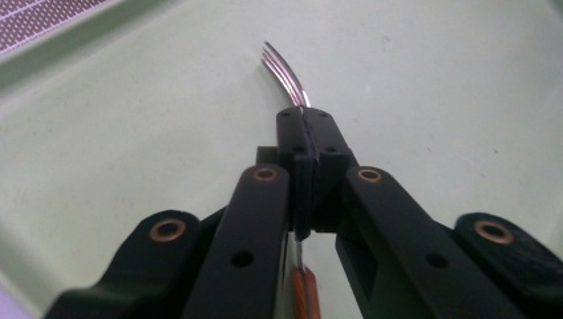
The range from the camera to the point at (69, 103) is 0.118 metres.
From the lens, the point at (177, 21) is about 0.138 metres away.
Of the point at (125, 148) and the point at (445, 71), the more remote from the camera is the point at (445, 71).
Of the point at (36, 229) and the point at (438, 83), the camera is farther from the point at (438, 83).
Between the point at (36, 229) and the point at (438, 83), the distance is 0.220 metres.
